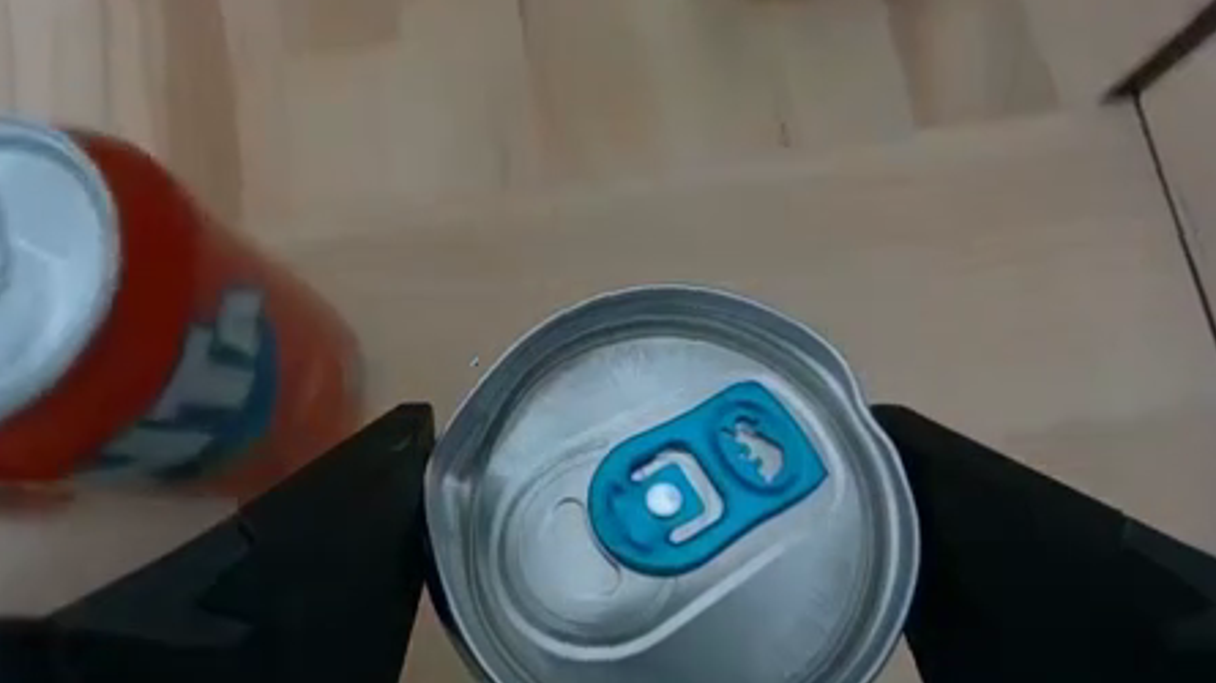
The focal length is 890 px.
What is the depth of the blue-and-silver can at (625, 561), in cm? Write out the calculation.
Physical span ≈ 4.8 cm
Endpoints: (464, 652), (873, 422)
Span in pixels = √((873 - 464)² + (652 - 422)²) = 469 px
Depth = focal length × physical span / span in pixels = 890 × 4.8 / 469 = 9.1 cm
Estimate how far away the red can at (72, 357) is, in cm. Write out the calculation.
Physical span ≈ 5.9 cm
Endpoints: (66, 481), (85, 131)
Span in pixels = √((85 - 66)² + (481 - 131)²) = 351 px
Depth = focal length × physical span / span in pixels = 890 × 5.9 / 351 = 15.0 cm
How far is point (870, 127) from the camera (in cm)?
31.4
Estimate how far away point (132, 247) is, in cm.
14.5
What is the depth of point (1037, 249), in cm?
25.5
